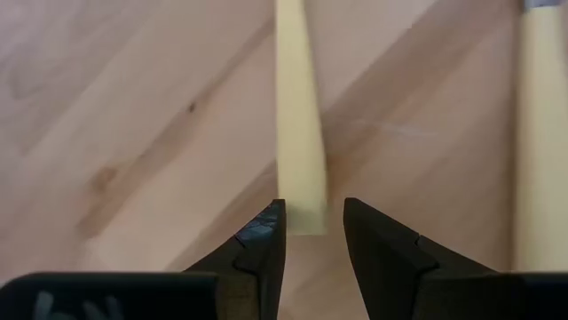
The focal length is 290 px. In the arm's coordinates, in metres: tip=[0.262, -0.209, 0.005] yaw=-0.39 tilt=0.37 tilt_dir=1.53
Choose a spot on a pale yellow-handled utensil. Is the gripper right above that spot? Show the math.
Pale yellow-handled utensil: at (303, 180)
Where the gripper would land: (314, 208)
Offset right in the image ≈ -0.005 m
Offset up in the image ≈ 0.011 m
Image right, in the arm's axes = (cos(yaw), sin(yaw)) = (cos(-0.39), sin(-0.39)) = (0.925, -0.380)
Image up, in the arm's axes = (-sin(yaw), cos(yaw)) = (0.380, 0.925)
Move = offset right × image right + offset up × image up = -0.005 × (0.925, -0.380) + 0.011 × (0.380, 0.925) = (0.000, 0.012) m
New position = tip + move = (0.262, -0.209) + (0.000, 0.012) = (0.262, -0.197) m
Length of the move = √(0.000² + 0.012²) = 0.012 m
Lined up (within 0.02 m)? 0.012 < 0.02, so yes
